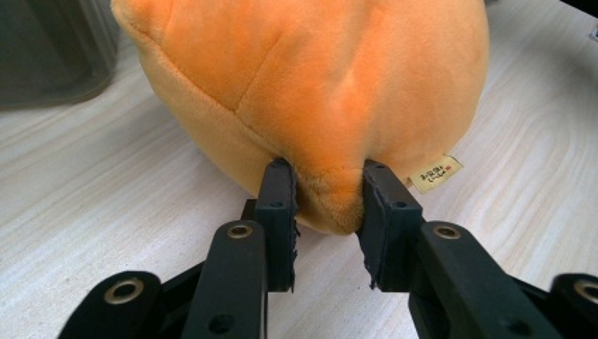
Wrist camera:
Prompt: Quick one: depth of the spot at column 140, row 240? I need it in millimeters. Roughly is fine.
Response: 136

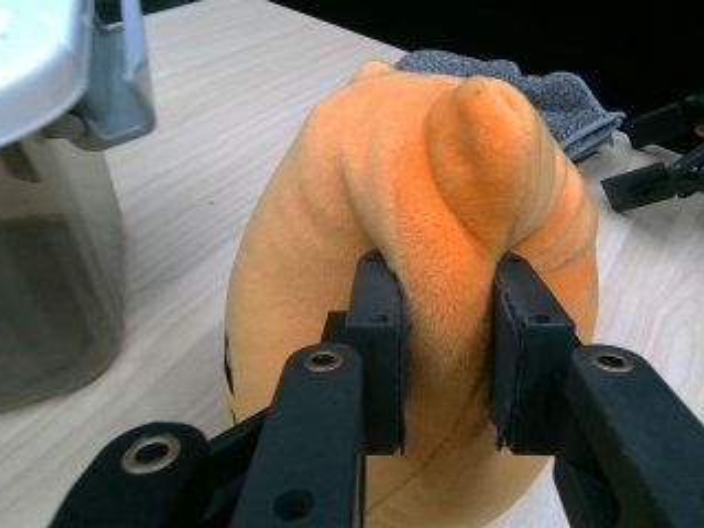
Prompt: Quick one: depth of the spot at column 67, row 93? I need it in millimeters. Roughly is fine.
Response: 128

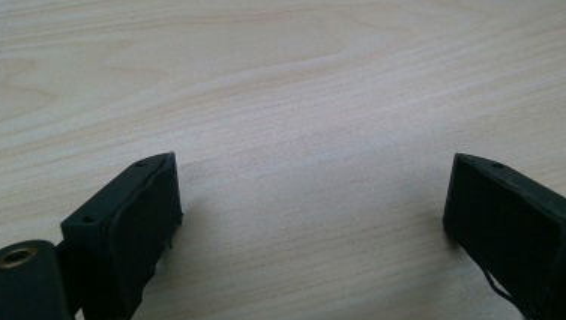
Prompt: Quick one: depth of the spot at column 11, row 48? I need it in millimeters. Roughly is fine.
Response: 137

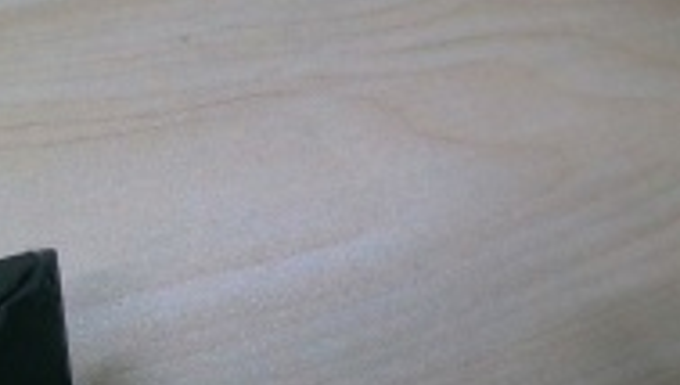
Prompt: Quick one: depth of the spot at column 638, row 250? I need it in millimeters. Roughly is fine.
Response: 114

